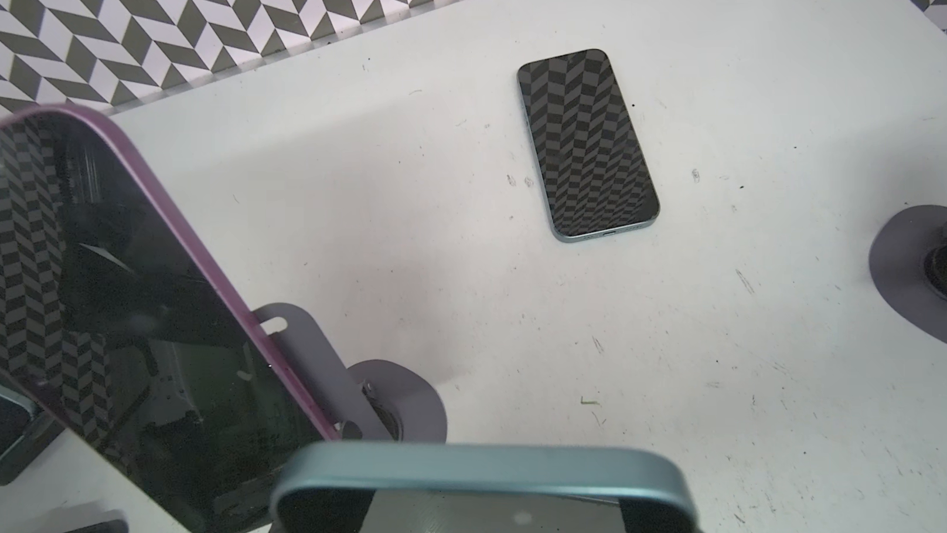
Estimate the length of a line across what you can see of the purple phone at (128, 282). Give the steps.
Real size ≈ 7.2 cm
Edge pixels: (27, 391), (186, 222)
Size in pixels = √((186 − 27)² + (391 − 222)²) = 232 px
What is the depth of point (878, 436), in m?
0.20
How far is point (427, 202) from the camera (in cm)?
28.6
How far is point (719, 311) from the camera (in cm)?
23.6
